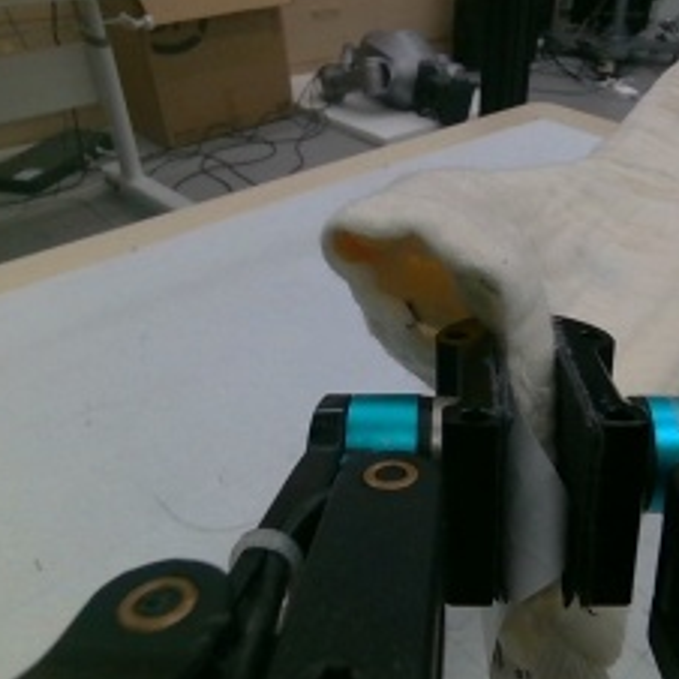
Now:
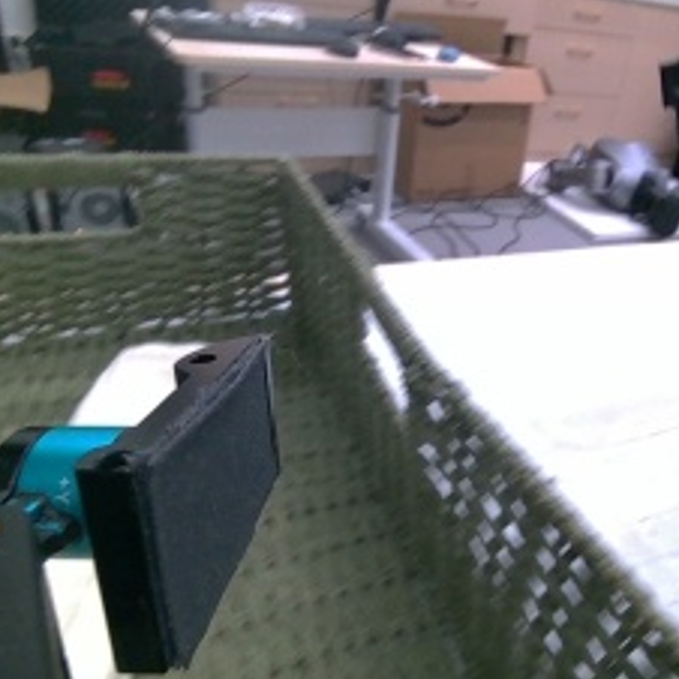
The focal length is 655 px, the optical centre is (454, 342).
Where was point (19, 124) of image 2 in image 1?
out of view
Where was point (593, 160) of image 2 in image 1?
[364, 59]
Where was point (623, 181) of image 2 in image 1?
[401, 76]
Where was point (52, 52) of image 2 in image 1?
out of view
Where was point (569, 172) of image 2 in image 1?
[343, 78]
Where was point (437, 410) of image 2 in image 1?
out of view
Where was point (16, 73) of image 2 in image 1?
out of view
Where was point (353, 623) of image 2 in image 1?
out of view
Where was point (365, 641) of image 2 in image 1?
out of view
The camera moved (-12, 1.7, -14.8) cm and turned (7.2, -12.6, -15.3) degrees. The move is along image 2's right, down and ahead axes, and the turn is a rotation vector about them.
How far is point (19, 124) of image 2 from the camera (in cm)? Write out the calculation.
In image 1: out of view, so can't triangulate
Estimated depth ≈ 229.2 cm
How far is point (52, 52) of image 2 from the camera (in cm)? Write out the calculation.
In image 1: out of view, so can't triangulate
Estimated depth ≈ 234.6 cm
